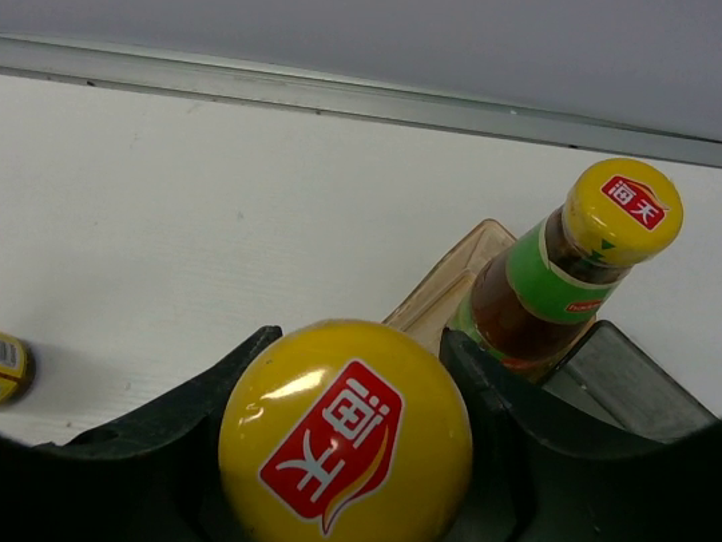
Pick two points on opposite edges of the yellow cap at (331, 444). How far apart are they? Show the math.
Actual size ≈ 3.7 cm
Endpoints: (232, 395), (457, 507)
Size in the image = sqrt((457 - 232)^2 + (507 - 395)^2) = 251 px
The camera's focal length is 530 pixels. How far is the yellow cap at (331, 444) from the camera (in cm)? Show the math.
Depth = focal length * actual size / size in the image = 530 * 3.7 / 251 = 7.8 cm
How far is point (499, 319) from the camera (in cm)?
22.7
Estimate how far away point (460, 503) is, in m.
0.077
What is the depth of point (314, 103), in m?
0.405
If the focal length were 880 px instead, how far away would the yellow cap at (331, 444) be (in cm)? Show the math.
Depth = focal length * actual size / size in the image = 880 * 3.7 / 251 = 13.0 cm
